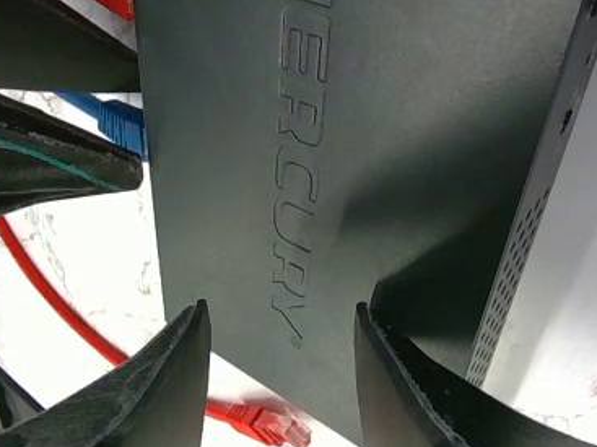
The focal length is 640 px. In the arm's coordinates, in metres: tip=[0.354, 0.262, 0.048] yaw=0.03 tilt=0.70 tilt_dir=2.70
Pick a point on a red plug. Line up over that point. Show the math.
Red plug: pixel (275, 428)
Spot straight below the gripper: (314, 292)
Gap right in the image ≈ -0.029 m
Gap up in the image ≈ -0.088 m
Image right, in the arm's axes = (cos(yaw), sin(yaw)) = (cos(0.03), sin(0.03)) = (1.000, 0.030)
Image up, in the arm's axes = (-sin(yaw), cos(yaw)) = (-0.030, 1.000)
Move = gap right × image right + gap up × image up = -0.029 × (1.000, 0.030) + (-0.088) × (-0.030, 1.000) = (-0.026, -0.089) m
Goal = tip + move = (0.354, 0.262) + (-0.026, -0.089) = (0.328, 0.173) m
Length of the move = √((-0.026)² + (-0.089)²) = 0.093 m
Lined up before the move (within 0.02 m)? 0.093 ≥ 0.02, so no
